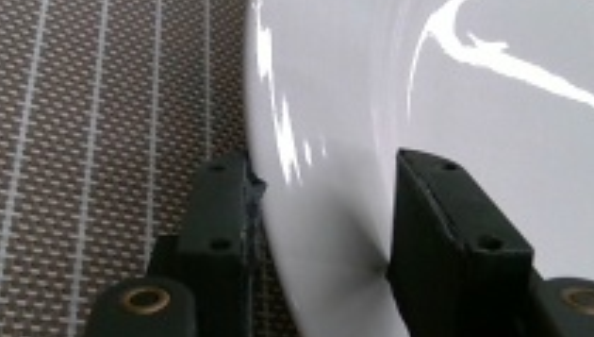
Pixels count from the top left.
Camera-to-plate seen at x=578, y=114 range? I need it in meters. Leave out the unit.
0.184
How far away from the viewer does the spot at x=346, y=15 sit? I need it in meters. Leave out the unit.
0.113
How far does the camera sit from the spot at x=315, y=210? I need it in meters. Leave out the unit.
0.096
